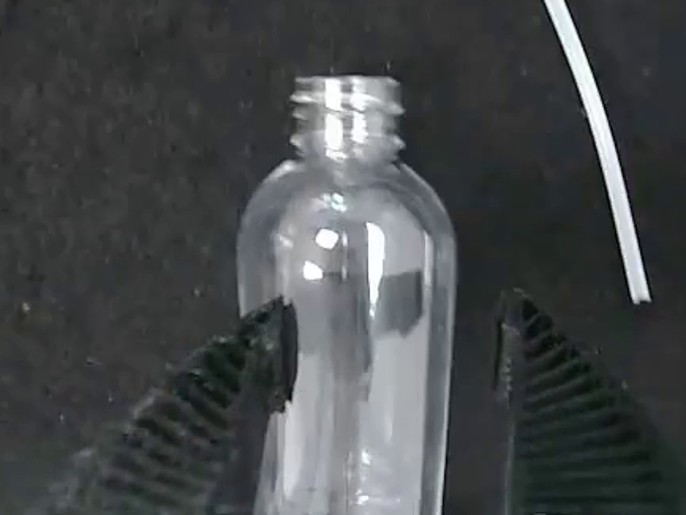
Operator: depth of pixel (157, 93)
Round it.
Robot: 15 centimeters.
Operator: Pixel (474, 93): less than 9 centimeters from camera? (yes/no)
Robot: no
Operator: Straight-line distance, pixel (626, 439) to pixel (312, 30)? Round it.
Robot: Straight line: 10 centimeters.
